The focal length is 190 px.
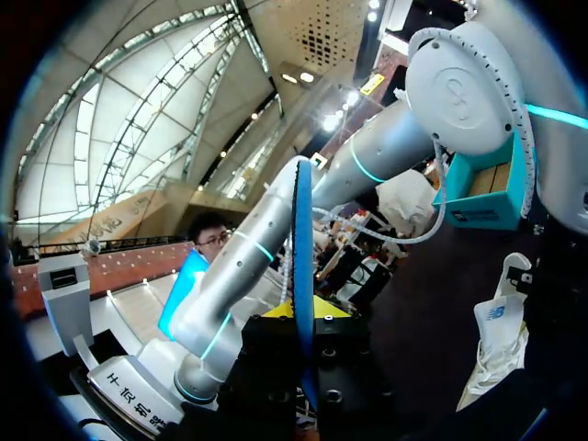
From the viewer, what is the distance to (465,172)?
58.2cm

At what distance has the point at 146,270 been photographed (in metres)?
2.334

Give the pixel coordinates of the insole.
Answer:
(302, 266)

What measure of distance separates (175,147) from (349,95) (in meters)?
5.445

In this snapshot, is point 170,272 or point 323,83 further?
point 323,83

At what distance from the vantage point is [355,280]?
4.369 ft

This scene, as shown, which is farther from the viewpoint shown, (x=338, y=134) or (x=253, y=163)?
(x=253, y=163)

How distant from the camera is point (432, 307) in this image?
46.4 cm

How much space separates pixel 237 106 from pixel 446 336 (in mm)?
6401

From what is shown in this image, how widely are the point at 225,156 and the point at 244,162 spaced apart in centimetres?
81.5

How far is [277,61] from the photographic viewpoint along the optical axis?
178.69 inches

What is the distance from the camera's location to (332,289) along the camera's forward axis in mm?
1405

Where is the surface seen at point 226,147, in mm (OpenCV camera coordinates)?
(-2552, -2496, 5406)

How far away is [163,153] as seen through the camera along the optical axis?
148.79 inches

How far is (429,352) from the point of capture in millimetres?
348

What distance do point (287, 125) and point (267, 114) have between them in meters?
0.812

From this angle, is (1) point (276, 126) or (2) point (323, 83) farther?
(1) point (276, 126)

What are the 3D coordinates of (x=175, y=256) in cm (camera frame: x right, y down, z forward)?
(-262.8, 61.0, 317.6)
